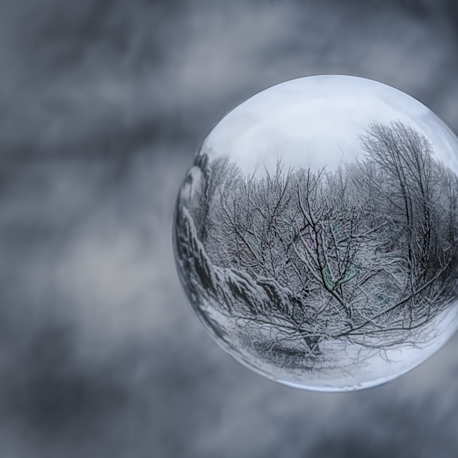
the glass sphere seen at [332, 233] - width: 80 millimetres.
the glass sphere seen at [332, 233] depth: 244 millimetres.
